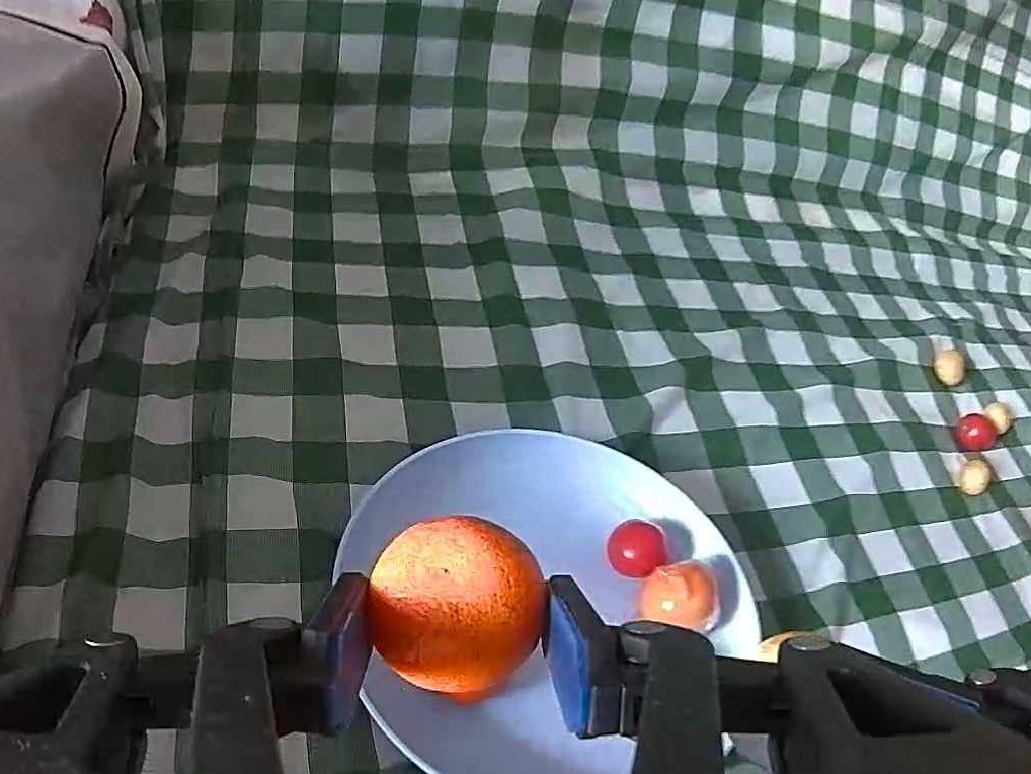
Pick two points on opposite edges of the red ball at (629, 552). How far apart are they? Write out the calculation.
Real size ≈ 2.9 cm
Edges: (610, 566), (661, 531)
Size in pixels = √((661 − 610)² + (566 − 531)²) = 62 px
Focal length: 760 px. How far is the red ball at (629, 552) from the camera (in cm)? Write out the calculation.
Distance = focal length × real size ÷ size in pixels = 760 × 2.9 ÷ 62 = 35.5 cm
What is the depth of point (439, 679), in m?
0.131
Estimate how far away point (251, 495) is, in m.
0.340
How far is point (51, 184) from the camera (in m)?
0.320
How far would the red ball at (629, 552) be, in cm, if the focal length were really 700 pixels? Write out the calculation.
Distance = focal length × real size ÷ size in pixels = 700 × 2.9 ÷ 62 = 32.7 cm
